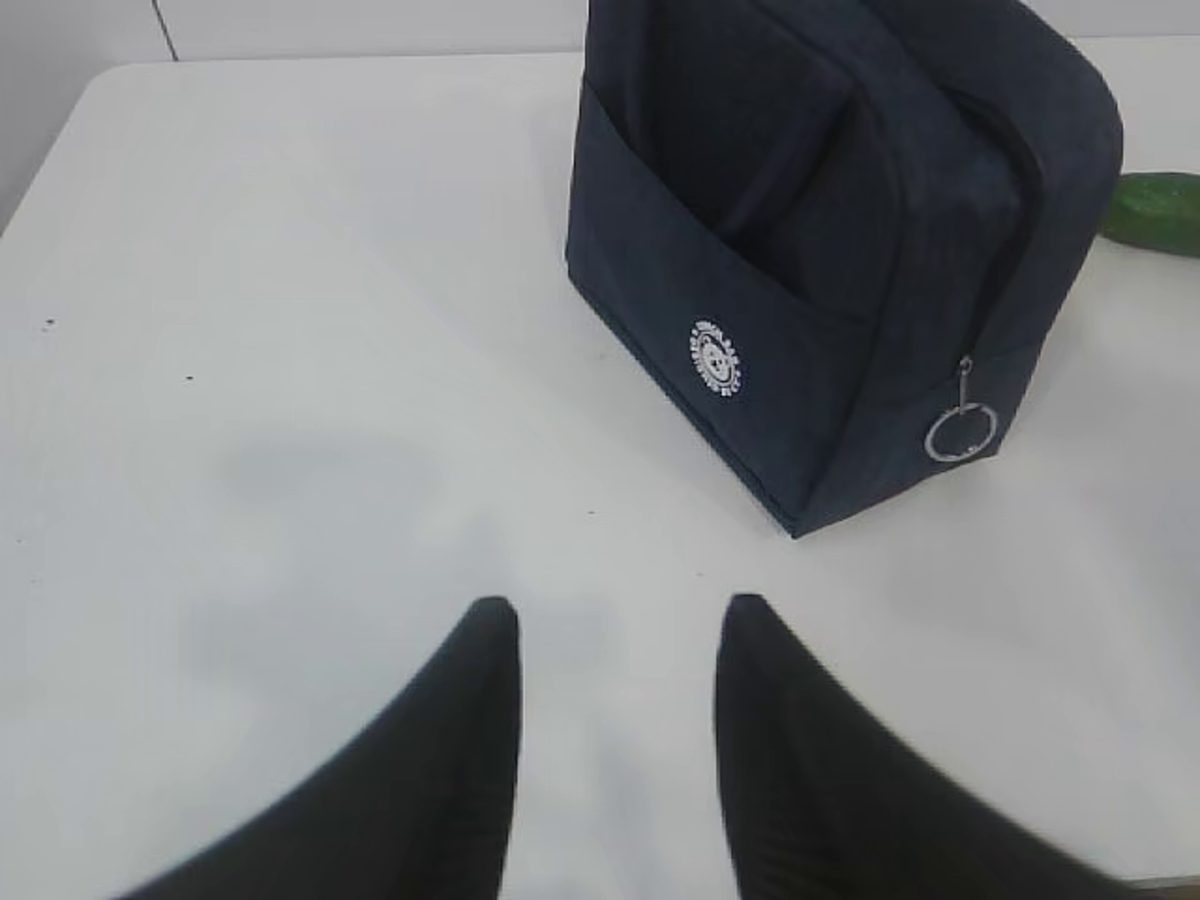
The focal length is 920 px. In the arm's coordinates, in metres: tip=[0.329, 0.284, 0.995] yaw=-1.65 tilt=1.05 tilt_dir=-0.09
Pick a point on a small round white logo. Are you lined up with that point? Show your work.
Small round white logo: pixel (715, 357)
Going straight down, the gripper lands: below the image
Offset right in the image ~ 0.049 m
Offset up in the image ~ 0.216 m
Image right, in the arm's axes = (cos(yaw), sin(yaw)) = (cos(-1.65), sin(-1.65)) = (-0.079, -0.997)
Image up, in the arm's axes = (-sin(yaw), cos(yaw)) = (0.997, -0.079)
Move = offset right * image right + offset up * image up = 0.049 * (-0.079, -0.997) + 0.216 * (0.997, -0.079) = (0.211, -0.066) m
New position = tip + move = (0.329, 0.284) + (0.211, -0.066) = (0.540, 0.218) m
Length of the move = sqrt(0.211**2 + (-0.066)**2) = 0.221 m
Lined up (within 0.02 m)? 0.221 >= 0.02, so no
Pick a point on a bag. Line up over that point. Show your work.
Bag: pixel (839, 201)
Going straight down, the gripper lands: below the image
Offset right in the image ~ 0.076 m
Offset up in the image ~ 0.195 m
Image right, in the arm's axes = (cos(yaw), sin(yaw)) = (cos(-1.65), sin(-1.65)) = (-0.079, -0.997)
Image up, in the arm's axes = (-sin(yaw), cos(yaw)) = (0.997, -0.079)
Move = offset right * image right + offset up * image up = 0.076 * (-0.079, -0.997) + 0.195 * (0.997, -0.079) = (0.188, -0.091) m
New position = tip + move = (0.329, 0.284) + (0.188, -0.091) = (0.517, 0.193) m
Length of the move = sqrt(0.188**2 + (-0.091)**2) = 0.209 m
Lined up to begin with (within 0.02 m)? 0.209 >= 0.02, so no
